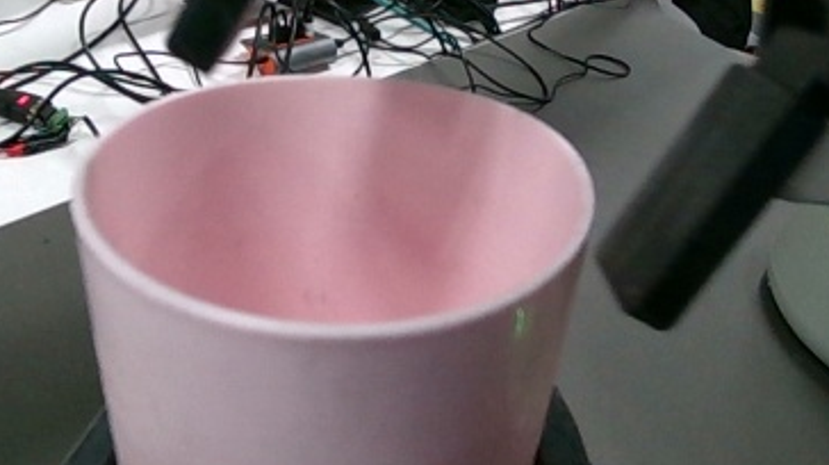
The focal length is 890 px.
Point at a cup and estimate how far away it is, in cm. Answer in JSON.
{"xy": [333, 263], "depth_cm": 17.2}
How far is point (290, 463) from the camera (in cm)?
10.7
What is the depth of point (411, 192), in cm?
16.6
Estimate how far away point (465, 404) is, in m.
0.109
